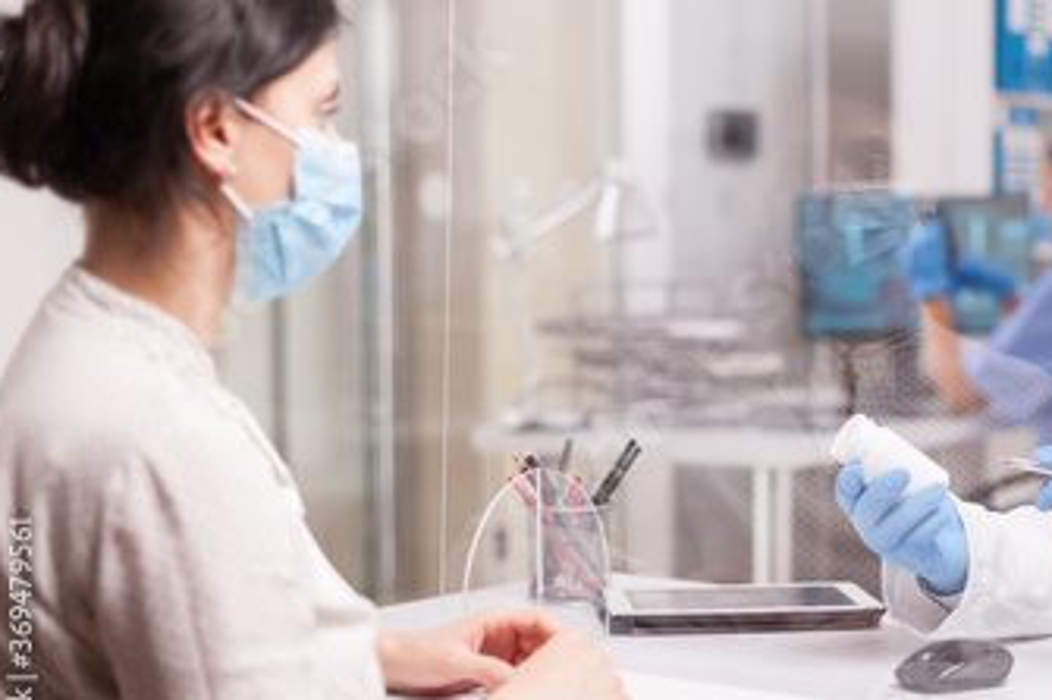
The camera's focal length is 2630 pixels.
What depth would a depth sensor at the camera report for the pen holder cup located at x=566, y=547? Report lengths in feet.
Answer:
Roughly 7.2 ft
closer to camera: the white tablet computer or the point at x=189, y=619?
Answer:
The point at x=189, y=619
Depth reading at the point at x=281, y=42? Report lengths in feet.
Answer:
Roughly 5.8 ft
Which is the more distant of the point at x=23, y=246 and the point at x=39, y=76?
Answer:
The point at x=23, y=246
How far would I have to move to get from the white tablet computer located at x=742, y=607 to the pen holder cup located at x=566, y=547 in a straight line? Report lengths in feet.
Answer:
Roughly 0.7 ft
